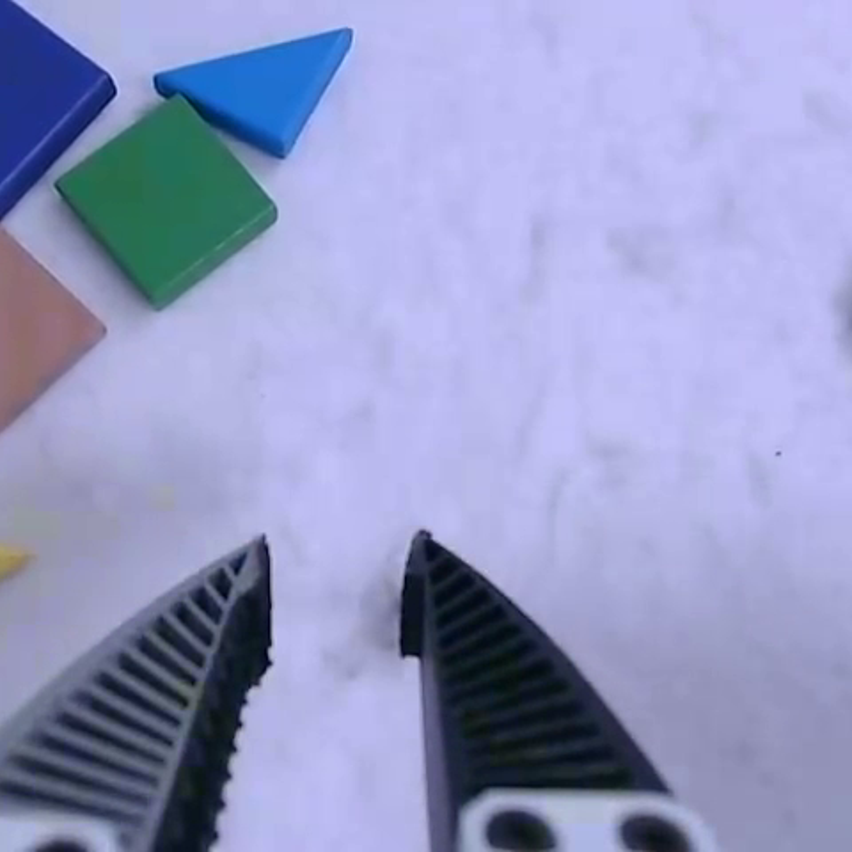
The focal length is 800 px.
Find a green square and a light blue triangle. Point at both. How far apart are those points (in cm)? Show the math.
Green square: pixel (167, 199), depth ≈ 18.1 cm
Light blue triangle: pixel (261, 93), depth ≈ 18.8 cm
Gap in the image plane ≈ 3.4 cm
Depth gap = 18.8 − 18.1 = 0.7 cm
Total distance = √(gap in the image plane² + depth gap²) = √(3.4² + 0.7²) = 3.5 cm
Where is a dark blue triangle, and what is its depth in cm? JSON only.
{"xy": [29, 93], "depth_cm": 18.6}
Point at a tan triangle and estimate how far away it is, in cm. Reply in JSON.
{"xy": [41, 329], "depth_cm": 17.7}
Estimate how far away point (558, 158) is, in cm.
19.3
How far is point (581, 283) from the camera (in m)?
0.189
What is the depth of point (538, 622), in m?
0.176
